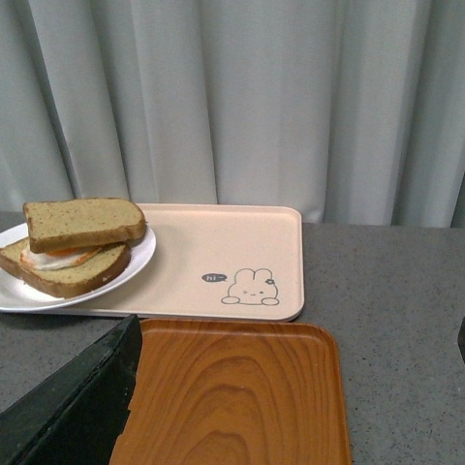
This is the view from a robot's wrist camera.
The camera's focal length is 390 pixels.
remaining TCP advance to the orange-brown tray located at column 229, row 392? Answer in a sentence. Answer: Ignoring sideways offset, the orange-brown tray located at column 229, row 392 is ahead of the fingertips along the gripper's axis by 16.0 cm.
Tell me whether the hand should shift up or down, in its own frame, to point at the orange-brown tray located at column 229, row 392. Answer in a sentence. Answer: For pointing at the orange-brown tray located at column 229, row 392, the required vertical shift in the gripper's frame is down.
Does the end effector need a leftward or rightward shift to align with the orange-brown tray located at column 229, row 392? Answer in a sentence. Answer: Compared with the jaws, the orange-brown tray located at column 229, row 392 is off to the left.
